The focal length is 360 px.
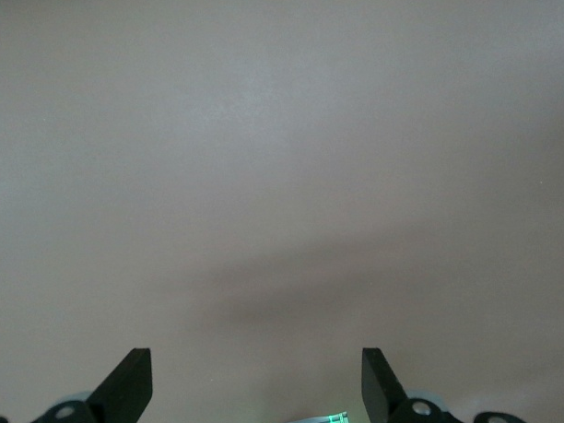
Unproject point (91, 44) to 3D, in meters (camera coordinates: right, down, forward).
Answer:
(-0.301, -0.263, 0.563)

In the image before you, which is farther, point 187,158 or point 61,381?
point 61,381

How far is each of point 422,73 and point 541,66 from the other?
0.642 ft

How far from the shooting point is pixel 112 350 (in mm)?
639

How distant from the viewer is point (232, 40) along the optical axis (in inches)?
22.36

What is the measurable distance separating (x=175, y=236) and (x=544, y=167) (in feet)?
2.108

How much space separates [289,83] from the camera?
0.580 meters

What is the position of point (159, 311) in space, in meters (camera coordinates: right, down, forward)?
(-0.218, 0.179, 0.631)

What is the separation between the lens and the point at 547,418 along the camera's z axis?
680mm

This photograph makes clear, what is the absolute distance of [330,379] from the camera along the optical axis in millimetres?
657

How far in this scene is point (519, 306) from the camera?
645 millimetres

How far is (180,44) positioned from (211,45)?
0.049m

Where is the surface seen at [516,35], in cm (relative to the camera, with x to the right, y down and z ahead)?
(37.7, -28.3, 57.8)

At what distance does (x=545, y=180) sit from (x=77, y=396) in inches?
36.38

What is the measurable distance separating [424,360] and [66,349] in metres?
0.657

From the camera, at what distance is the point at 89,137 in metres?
0.584

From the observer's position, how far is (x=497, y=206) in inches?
24.32

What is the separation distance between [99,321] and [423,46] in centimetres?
72.4

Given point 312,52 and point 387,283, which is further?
point 387,283

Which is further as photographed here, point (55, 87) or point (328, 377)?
point (328, 377)

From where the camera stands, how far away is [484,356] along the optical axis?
658 millimetres
